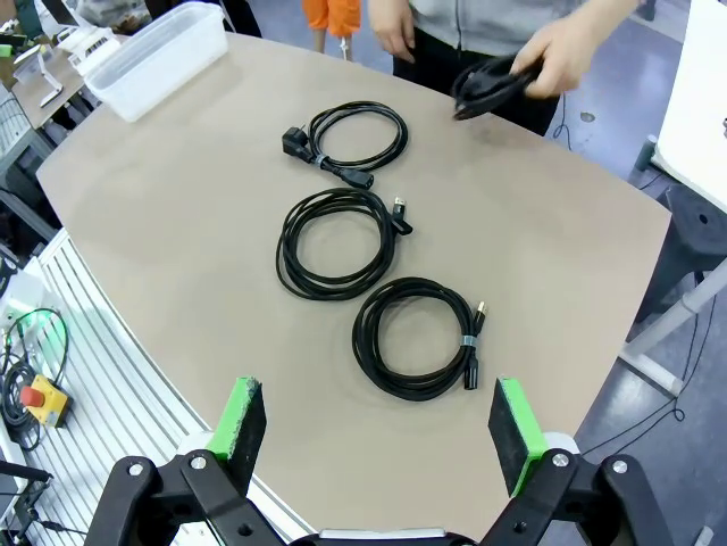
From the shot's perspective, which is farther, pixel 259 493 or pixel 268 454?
pixel 259 493

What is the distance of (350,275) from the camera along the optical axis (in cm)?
48.5

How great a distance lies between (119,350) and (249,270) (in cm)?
37.8

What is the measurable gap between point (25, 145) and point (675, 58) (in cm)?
375.7

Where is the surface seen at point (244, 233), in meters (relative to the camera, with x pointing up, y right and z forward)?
(0.071, -0.169, 0.557)

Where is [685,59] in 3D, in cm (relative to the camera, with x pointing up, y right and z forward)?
(51.5, 73.5, 62.8)

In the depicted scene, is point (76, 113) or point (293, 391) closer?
point (293, 391)

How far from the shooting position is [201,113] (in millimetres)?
716

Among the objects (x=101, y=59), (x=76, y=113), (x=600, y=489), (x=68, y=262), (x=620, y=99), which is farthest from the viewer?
(x=620, y=99)

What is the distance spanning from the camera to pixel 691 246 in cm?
91.8

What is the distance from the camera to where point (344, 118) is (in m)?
0.633

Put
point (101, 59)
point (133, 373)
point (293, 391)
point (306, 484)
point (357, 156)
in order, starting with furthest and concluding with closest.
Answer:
point (101, 59), point (133, 373), point (357, 156), point (293, 391), point (306, 484)

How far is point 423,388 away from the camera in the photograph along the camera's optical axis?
41.8 centimetres

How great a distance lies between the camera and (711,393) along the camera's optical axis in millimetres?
1060

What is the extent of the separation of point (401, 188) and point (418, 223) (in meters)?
0.063

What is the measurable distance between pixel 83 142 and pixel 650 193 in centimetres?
205.9

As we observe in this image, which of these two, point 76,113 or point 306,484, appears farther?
point 76,113

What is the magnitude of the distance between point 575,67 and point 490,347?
0.366 metres

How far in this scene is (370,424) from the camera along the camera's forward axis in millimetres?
419

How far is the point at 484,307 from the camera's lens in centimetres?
44.7

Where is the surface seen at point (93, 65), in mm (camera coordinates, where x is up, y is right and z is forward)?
(758, -942, 1055)

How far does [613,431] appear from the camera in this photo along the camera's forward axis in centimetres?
109.7

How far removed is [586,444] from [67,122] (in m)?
2.528
